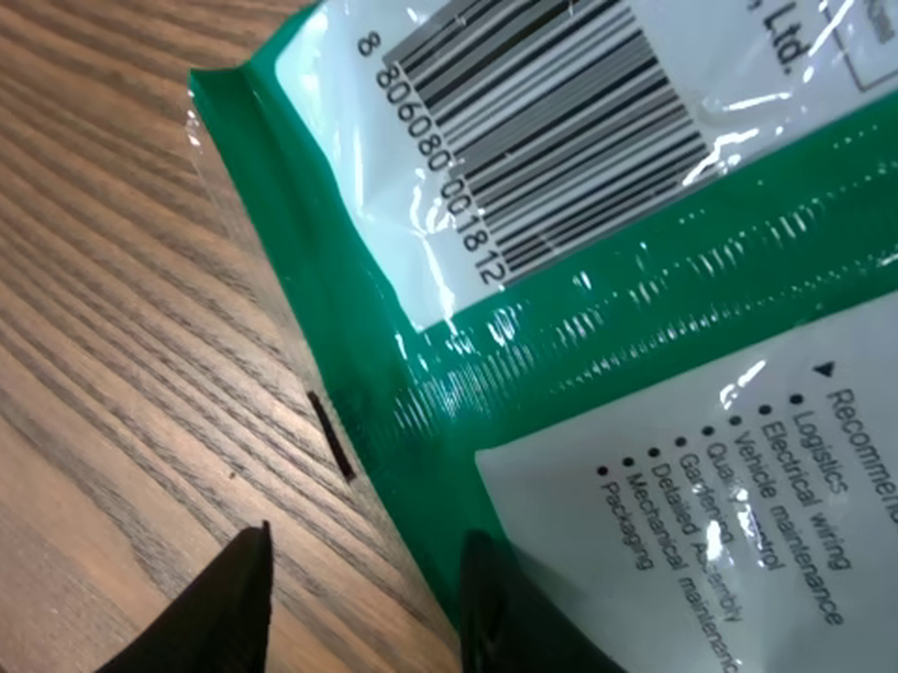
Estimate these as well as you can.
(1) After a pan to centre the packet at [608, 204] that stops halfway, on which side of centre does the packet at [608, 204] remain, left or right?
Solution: right
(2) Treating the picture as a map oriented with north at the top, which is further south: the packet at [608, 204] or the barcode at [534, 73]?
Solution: the packet
